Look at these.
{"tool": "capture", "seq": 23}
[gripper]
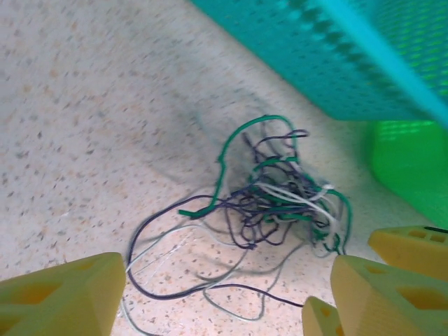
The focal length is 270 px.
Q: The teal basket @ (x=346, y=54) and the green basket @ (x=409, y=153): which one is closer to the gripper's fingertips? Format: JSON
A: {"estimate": "teal basket"}
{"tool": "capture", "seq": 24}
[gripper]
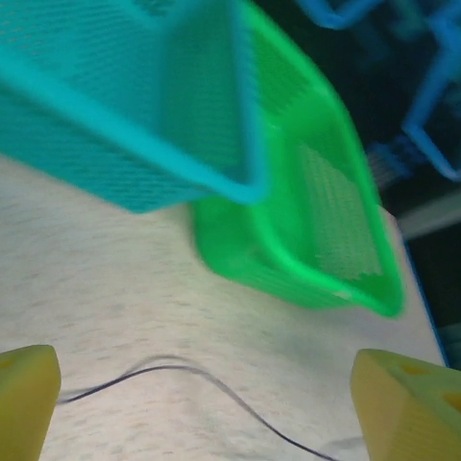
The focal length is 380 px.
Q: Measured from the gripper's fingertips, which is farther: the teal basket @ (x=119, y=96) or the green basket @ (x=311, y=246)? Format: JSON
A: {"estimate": "green basket"}
